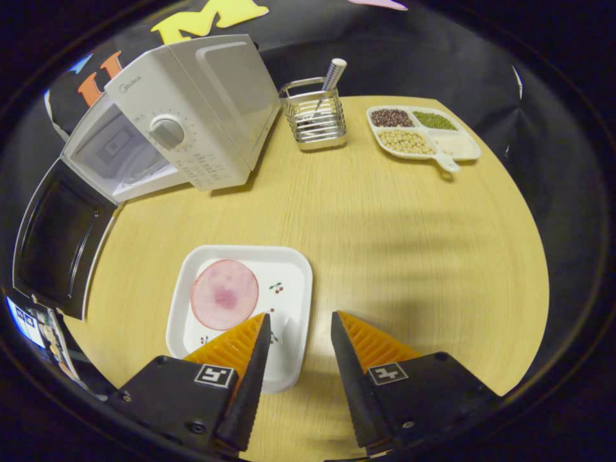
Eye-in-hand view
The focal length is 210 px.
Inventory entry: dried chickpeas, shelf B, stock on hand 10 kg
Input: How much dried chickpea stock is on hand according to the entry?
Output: The entry lists 10 kg of dried chickpeas on hand.
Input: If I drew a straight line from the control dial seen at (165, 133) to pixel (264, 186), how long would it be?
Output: 15.3cm
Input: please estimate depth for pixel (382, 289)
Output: 16.8cm
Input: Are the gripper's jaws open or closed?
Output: The gripper is open, with a gap between its two fingers.
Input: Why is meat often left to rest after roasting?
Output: Resting lets the juices settle back through the meat, so it stays moist when cut.
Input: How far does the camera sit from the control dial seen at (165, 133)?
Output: 15.2cm
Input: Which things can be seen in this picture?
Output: There is a microwave with its door open, a metal wire basket, a divided dish of beans and grains, a white tray with a round pink item, and a gripper on a wooden table.
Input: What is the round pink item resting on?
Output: A white tray
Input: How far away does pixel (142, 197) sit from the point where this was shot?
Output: 35.8cm
